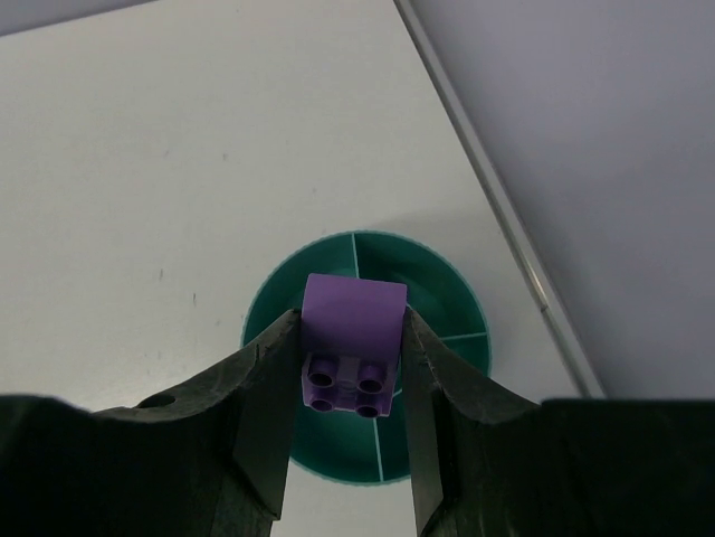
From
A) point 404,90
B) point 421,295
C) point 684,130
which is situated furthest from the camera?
point 404,90

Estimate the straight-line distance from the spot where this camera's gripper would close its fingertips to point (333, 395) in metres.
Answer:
0.026

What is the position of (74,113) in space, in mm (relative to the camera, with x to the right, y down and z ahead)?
(-277, -145, 411)

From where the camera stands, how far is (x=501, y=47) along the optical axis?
36.0 cm

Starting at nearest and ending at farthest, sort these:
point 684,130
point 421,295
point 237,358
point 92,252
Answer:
point 237,358
point 684,130
point 421,295
point 92,252

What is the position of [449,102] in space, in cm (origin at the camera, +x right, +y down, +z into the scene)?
(8.2, -16.2, 43.2)

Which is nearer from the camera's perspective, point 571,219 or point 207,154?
point 571,219

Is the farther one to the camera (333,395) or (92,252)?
(92,252)

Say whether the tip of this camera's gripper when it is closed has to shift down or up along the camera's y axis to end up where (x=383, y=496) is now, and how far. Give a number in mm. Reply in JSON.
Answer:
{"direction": "down", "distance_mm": 150}

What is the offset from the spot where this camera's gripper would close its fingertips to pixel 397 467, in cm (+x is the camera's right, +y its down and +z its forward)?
(2.2, 9.4, 9.7)

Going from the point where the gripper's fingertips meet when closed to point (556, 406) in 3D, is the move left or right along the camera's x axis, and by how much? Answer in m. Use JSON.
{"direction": "right", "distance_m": 0.020}

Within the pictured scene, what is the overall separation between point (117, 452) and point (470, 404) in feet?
0.171

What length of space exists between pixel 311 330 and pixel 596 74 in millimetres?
252

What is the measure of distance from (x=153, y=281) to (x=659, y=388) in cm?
40.1

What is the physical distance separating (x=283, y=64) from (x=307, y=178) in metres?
0.131

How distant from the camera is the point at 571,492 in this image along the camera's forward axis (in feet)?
0.101

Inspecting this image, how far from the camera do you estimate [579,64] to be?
28.2cm

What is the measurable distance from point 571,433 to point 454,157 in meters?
0.397

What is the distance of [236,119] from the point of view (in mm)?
414

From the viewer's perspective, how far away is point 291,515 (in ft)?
1.032

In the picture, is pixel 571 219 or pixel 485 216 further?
pixel 485 216

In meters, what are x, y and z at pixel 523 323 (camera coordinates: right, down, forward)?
(0.129, 0.047, 0.361)

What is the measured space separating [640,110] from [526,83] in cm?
11.3

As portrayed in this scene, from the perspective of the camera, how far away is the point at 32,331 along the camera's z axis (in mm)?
349

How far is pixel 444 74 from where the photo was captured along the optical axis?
1.459 feet

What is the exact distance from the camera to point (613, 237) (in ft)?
1.009

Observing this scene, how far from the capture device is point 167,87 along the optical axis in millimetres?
423
